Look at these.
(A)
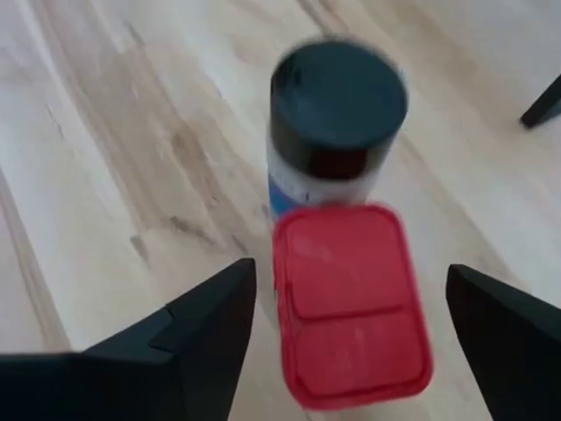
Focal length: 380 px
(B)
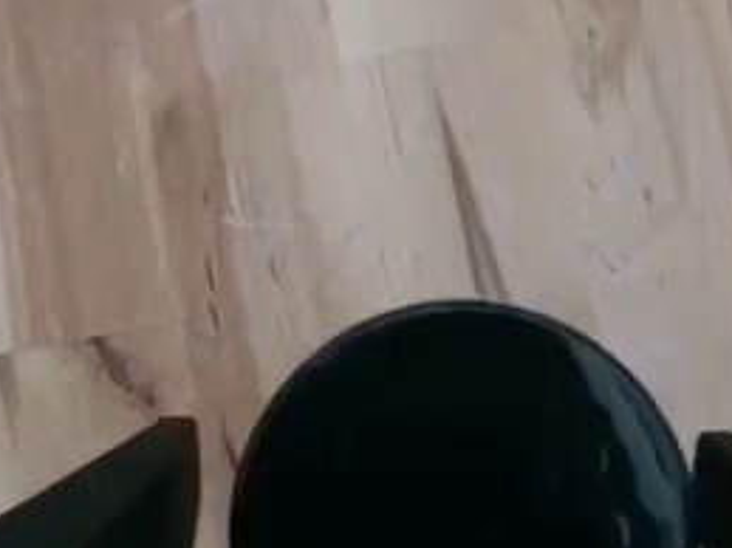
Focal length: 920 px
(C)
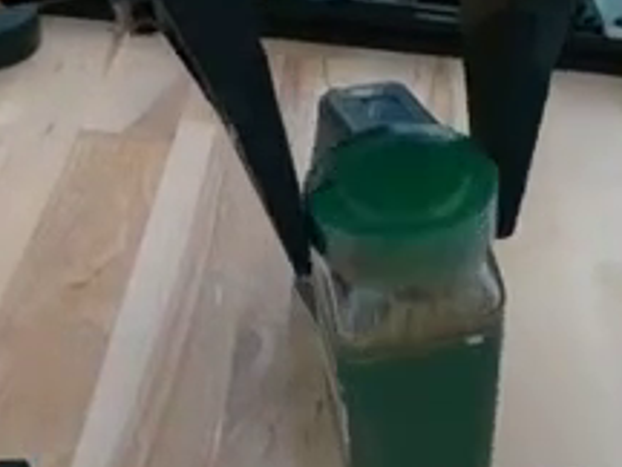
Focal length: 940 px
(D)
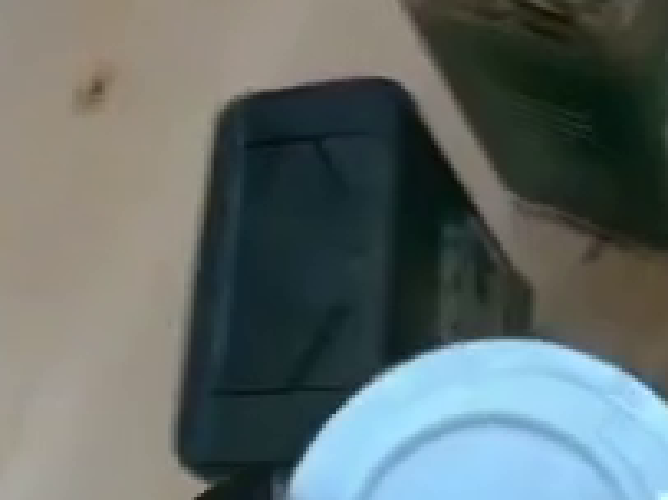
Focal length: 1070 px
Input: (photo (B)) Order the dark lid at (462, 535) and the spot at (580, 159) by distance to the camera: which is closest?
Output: the dark lid at (462, 535)
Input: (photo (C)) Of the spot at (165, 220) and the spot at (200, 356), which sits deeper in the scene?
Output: the spot at (165, 220)
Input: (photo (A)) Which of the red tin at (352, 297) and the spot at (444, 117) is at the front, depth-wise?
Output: the red tin at (352, 297)
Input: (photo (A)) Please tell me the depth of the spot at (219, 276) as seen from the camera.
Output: about 3.7 inches
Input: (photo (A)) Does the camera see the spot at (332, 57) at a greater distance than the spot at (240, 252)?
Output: no
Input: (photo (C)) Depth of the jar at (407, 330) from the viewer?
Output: about 9.2 inches
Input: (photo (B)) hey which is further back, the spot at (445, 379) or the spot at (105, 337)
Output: the spot at (105, 337)
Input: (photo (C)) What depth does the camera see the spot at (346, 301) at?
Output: about 9.1 inches
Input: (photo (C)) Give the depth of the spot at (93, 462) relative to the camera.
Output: about 11.0 inches
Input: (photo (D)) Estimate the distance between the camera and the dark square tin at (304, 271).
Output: about 5.7 inches
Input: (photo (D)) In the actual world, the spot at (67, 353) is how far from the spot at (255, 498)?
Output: about 6.8 inches
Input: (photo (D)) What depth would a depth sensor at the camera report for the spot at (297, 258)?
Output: about 5.7 inches
